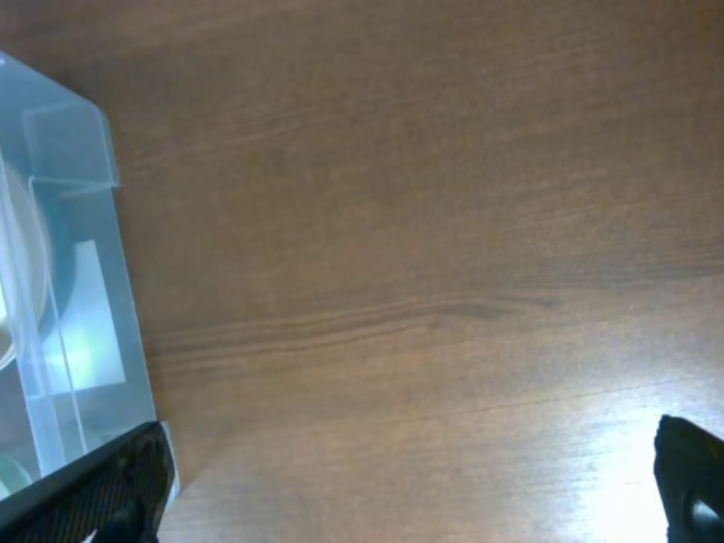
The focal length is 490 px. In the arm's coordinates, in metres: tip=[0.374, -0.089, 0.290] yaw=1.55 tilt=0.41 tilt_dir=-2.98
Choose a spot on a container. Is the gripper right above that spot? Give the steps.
Container: pixel (41, 392)
Going straight down, the gripper lands at: (432, 302)
Offset right in the image ≈ -0.226 m
Offset up in the image ≈ -0.043 m
Image right, in the arm's axes = (cos(yaw), sin(yaw)) = (cos(1.55), sin(1.55)) = (0.021, 1.000)
Image up, in the arm's axes = (-sin(yaw), cos(yaw)) = (-1.000, 0.021)
Move = offset right * image right + offset up * image up = -0.226 * (0.021, 1.000) + (-0.043) * (-1.000, 0.021) = (0.038, -0.227) m
Target = tip + move = (0.374, -0.089) + (0.038, -0.227) = (0.412, -0.316) m
Distance to move = sqrt(0.038^2 + (-0.227)^2) = 0.230 m
Lined up (within 0.02 m)? 0.230 >= 0.02, so no
